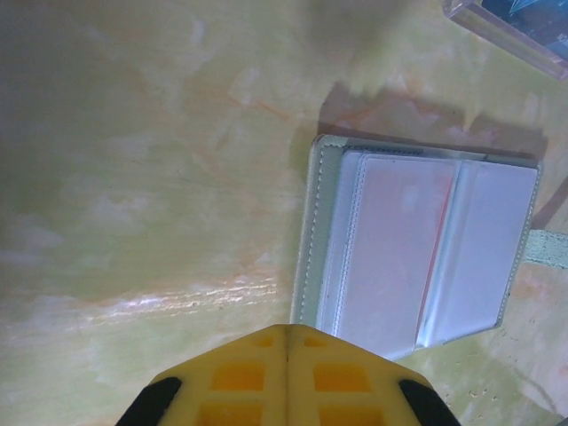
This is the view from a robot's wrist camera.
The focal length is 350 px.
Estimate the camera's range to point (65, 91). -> 8.6 centimeters.
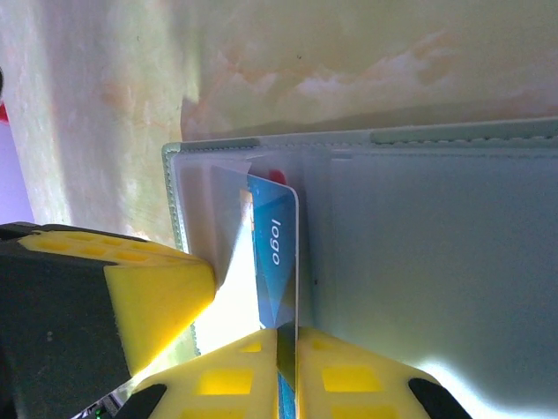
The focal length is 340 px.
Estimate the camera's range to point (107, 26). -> 17.8 centimeters.
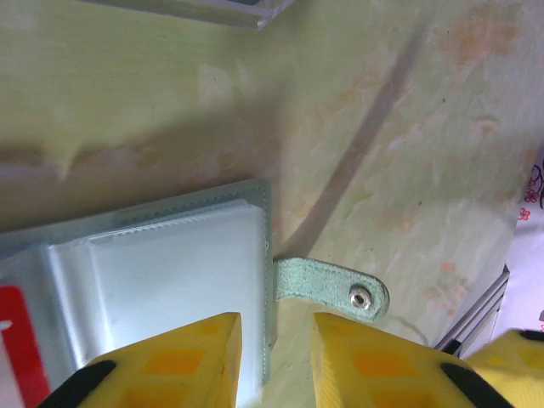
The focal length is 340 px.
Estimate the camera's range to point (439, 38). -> 19.7 centimeters.
